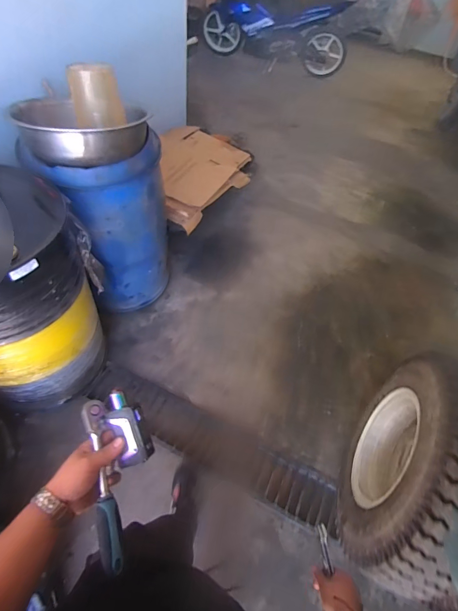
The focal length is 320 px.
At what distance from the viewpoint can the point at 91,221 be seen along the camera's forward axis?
1.287m

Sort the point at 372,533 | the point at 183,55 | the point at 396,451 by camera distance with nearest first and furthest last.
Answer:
the point at 372,533 < the point at 396,451 < the point at 183,55

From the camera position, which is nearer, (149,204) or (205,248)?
(149,204)

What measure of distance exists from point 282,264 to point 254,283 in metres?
0.259

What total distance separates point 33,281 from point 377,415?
1.442 m

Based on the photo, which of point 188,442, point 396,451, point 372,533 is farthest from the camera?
point 188,442

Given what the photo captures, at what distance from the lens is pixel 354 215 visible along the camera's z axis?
260.3cm

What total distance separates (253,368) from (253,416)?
264mm

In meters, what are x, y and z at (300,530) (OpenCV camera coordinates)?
(0.303, 0.958, 1.357)

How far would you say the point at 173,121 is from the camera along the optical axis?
219.2cm

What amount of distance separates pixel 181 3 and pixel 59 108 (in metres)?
1.104

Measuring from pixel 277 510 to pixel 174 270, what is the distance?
4.843 ft

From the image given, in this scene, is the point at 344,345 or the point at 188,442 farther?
the point at 344,345

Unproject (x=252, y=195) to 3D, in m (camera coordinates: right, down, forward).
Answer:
(0.199, -0.934, 2.714)

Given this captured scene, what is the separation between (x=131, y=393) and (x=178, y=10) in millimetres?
2124

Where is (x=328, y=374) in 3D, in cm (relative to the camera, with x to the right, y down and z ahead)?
(56.6, 39.3, 181.0)

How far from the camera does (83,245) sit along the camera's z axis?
122.1 centimetres

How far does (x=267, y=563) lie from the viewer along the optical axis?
4.199 feet

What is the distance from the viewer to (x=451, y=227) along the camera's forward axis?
7.835ft

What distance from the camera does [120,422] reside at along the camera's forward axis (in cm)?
51.3

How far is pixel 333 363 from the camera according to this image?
1.860 m

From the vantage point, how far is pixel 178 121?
7.419ft

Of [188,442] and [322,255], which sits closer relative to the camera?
[188,442]
